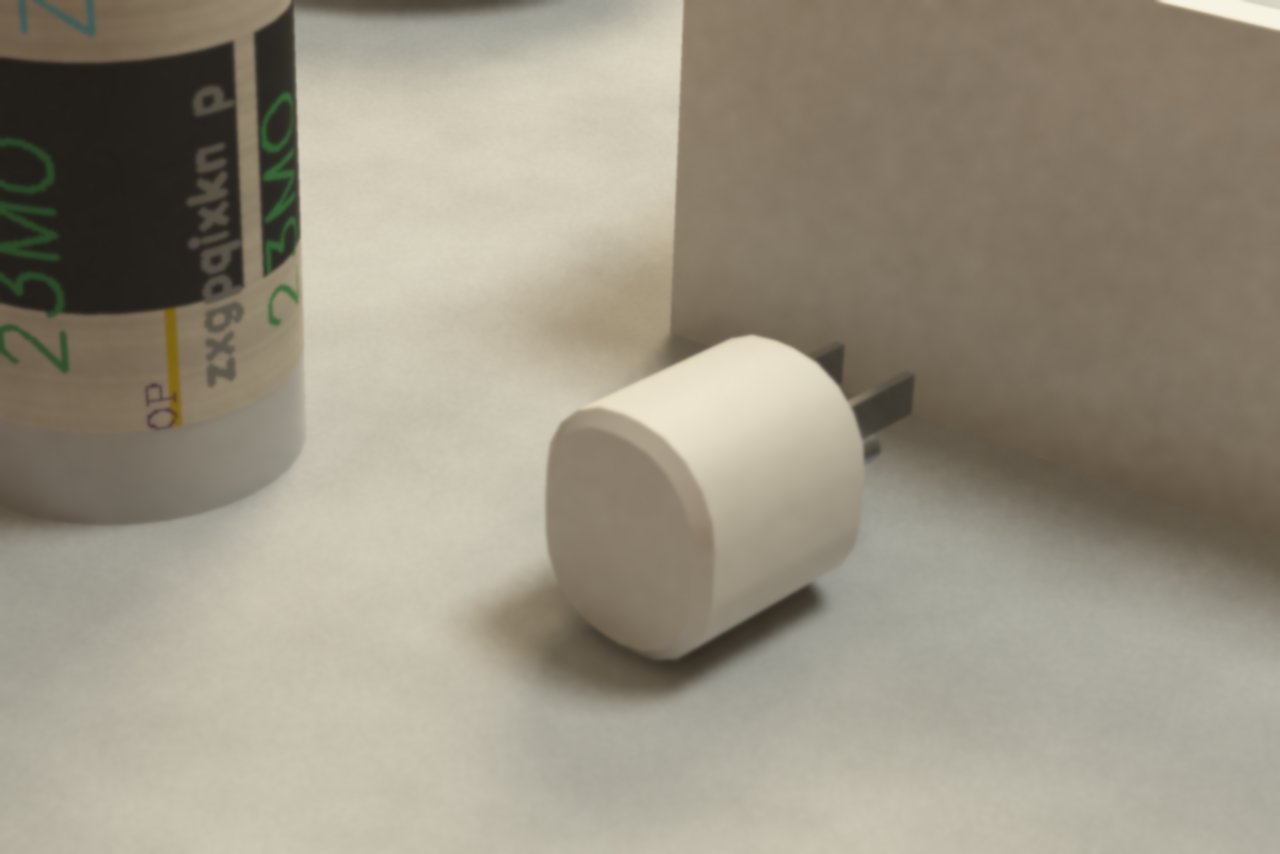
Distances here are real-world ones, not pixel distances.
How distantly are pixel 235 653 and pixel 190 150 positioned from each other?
68 mm

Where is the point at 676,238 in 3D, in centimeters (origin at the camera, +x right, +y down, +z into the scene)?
(0.6, -3.0, 43.8)

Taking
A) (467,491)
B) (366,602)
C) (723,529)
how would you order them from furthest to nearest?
(467,491)
(366,602)
(723,529)

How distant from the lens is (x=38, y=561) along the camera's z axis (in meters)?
0.378

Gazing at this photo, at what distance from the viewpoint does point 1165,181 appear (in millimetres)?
383

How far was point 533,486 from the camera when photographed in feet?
1.315

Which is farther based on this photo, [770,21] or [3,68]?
[770,21]

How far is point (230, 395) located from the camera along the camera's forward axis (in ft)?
1.265

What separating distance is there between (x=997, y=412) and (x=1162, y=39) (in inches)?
2.65

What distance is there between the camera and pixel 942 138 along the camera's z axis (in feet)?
1.318

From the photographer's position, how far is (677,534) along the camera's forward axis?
345 millimetres

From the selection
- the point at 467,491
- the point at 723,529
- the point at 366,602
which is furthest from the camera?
the point at 467,491

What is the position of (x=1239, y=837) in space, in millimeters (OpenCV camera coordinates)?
(73, 50, 331)

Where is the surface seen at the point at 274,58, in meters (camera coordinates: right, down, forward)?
(-0.050, -0.050, 0.372)

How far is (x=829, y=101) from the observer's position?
0.411 metres

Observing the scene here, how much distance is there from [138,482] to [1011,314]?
5.14 inches

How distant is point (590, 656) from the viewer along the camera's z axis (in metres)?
0.362

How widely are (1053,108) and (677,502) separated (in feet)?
0.295

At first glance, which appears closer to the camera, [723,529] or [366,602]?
[723,529]

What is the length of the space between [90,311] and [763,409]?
93 mm

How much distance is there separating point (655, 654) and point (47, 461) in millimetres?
93

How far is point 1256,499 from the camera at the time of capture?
394 mm

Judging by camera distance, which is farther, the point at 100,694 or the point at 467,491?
the point at 467,491
